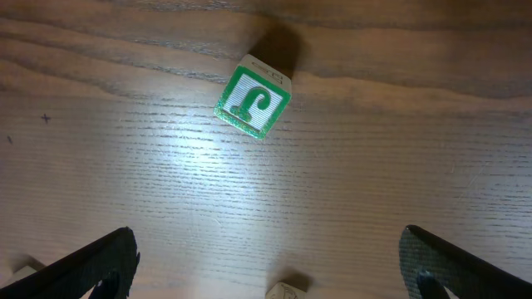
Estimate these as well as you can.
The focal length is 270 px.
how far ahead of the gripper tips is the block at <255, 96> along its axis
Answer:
Roughly 58 mm.
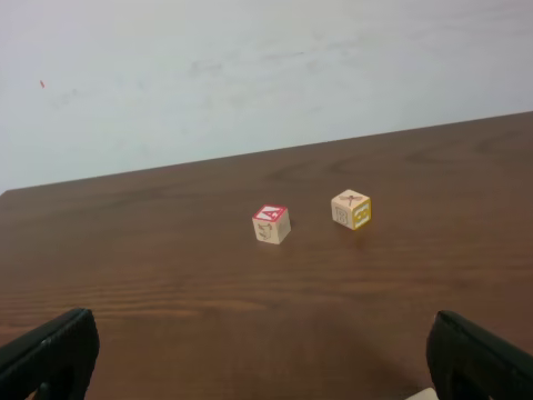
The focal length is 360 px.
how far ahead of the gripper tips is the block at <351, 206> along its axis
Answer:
Roughly 267 mm.
